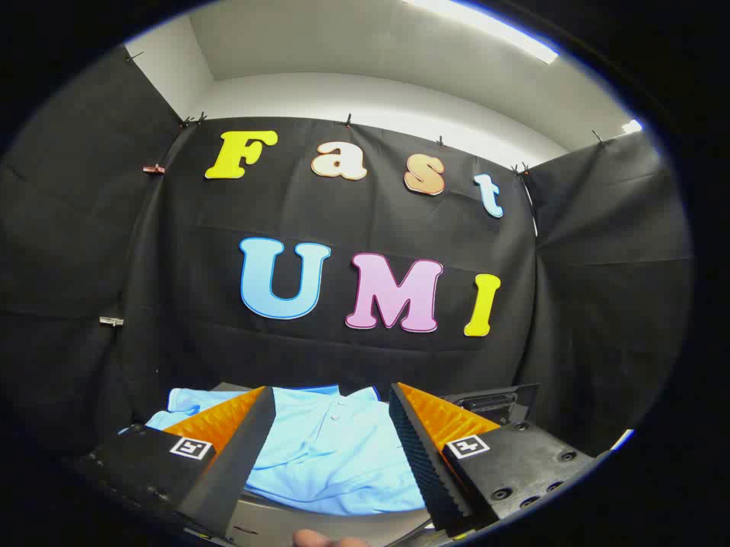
Input: What's the distance between pixel (x=359, y=181) and pixel (x=547, y=298) (inches)? Leave out the unit.
Output: 43.2
Input: Along the viewing direction, how far away is pixel (x=359, y=181) (inches)? Leave out the unit.
Output: 37.8
Input: Between pixel (x=489, y=175) and pixel (x=414, y=244), what's closest to the camera?
Output: pixel (x=414, y=244)
Input: Depth to pixel (x=194, y=246), please. Use inches. Leave out the unit.
Output: 30.4
Input: At what distance from the camera does pixel (x=547, y=298) appear (inches)? Leave out the unit.
Output: 39.6
Input: Find the distance between pixel (x=521, y=219) and the camera. Use inches. Leave out the unit.
Output: 44.1
